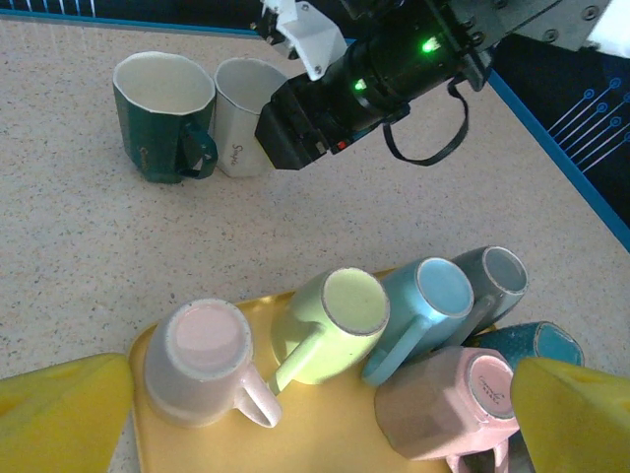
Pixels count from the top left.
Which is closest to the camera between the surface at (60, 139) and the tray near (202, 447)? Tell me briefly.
Closer: the tray near (202, 447)
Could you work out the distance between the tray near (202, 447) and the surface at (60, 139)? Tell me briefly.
roughly 33.8 cm
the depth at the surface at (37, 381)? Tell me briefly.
7.4 cm or so.
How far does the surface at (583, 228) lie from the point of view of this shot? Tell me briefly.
Around 62.6 cm.
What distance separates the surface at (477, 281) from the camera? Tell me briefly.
About 35.3 cm.
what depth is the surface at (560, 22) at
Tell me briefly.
Roughly 19.4 cm from the viewpoint.
